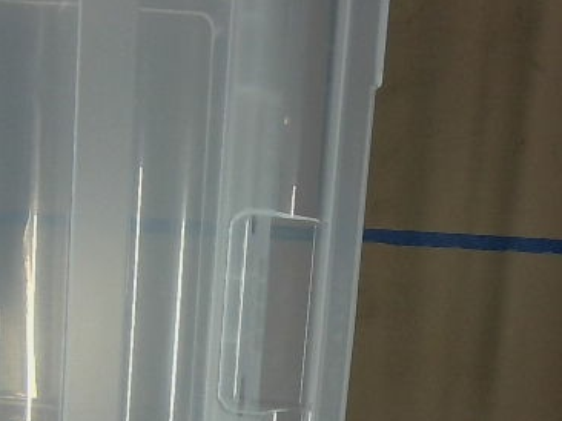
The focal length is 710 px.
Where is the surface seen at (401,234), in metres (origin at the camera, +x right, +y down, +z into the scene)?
(0.080, 0.016, 0.475)

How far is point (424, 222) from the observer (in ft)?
1.554

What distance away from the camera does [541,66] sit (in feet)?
1.523

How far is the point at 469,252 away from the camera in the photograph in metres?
0.473

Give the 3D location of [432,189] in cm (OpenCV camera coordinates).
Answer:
(10.0, -1.4, 47.2)

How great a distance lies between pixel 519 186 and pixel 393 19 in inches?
5.35

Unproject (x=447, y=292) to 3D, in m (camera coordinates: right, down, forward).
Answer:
(0.112, 0.055, 0.476)

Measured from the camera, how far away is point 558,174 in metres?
0.468

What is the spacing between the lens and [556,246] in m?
0.471

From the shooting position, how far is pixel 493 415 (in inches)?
18.87

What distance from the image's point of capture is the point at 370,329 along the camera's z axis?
0.480m

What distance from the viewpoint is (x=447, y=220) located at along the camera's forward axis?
0.473m

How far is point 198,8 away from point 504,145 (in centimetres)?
21.2

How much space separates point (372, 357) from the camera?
1.577 feet
